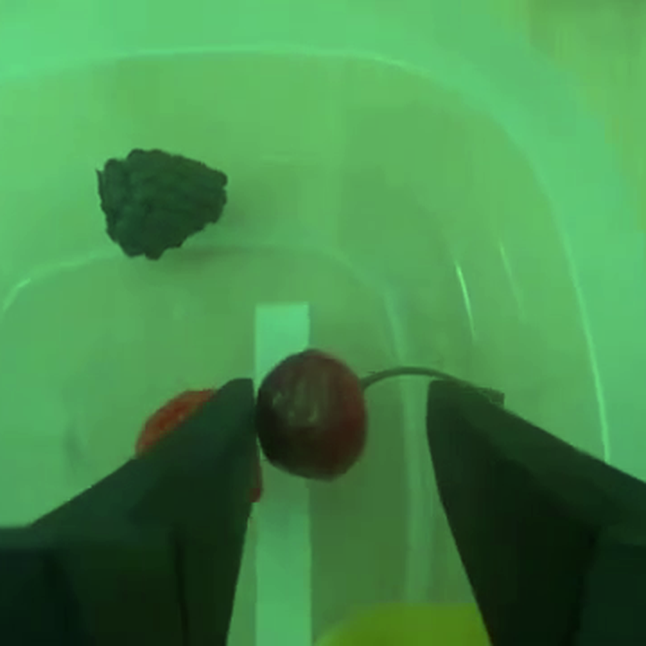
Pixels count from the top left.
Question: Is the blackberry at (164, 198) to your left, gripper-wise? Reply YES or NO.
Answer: YES

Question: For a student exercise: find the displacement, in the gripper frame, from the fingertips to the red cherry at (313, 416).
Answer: 0.6 centimeters to the left, 0.4 centimeters up, 0.5 centimeters back

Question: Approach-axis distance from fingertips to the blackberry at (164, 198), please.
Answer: 2.7 centimeters

